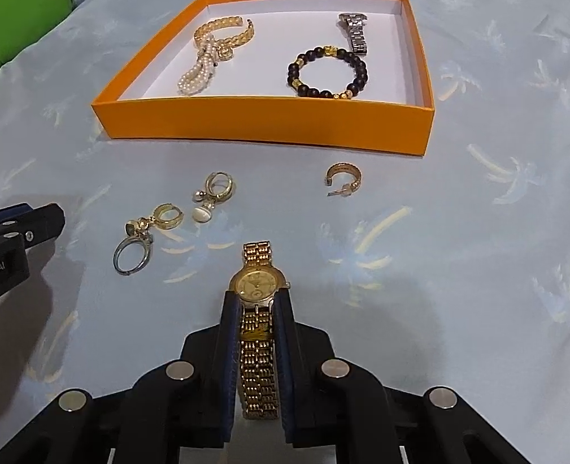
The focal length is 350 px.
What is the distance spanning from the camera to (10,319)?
14.3 cm

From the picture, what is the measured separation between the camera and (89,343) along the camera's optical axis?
0.443 feet

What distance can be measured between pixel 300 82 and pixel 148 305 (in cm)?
16.6

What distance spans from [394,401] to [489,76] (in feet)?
0.809

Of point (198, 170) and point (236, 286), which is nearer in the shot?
point (236, 286)

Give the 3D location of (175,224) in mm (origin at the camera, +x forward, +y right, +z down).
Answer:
(167, -54, -4)

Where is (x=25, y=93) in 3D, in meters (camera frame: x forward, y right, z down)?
(0.303, -0.303, -0.161)

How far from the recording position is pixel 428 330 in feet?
0.412

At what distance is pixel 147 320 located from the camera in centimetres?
14.0

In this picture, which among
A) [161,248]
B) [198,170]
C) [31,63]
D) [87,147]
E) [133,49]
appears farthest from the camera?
[31,63]

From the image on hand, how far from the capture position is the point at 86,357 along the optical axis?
13.1cm

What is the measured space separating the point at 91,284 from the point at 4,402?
0.082 meters

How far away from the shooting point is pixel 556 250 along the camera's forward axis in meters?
0.134

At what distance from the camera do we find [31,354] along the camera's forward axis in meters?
0.132

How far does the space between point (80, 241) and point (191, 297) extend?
78 mm

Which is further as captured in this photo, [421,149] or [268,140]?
[268,140]

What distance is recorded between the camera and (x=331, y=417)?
6.9 cm

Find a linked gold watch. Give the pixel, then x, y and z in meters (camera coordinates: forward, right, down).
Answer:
[257, 306], at (0.125, -0.010, 0.027)
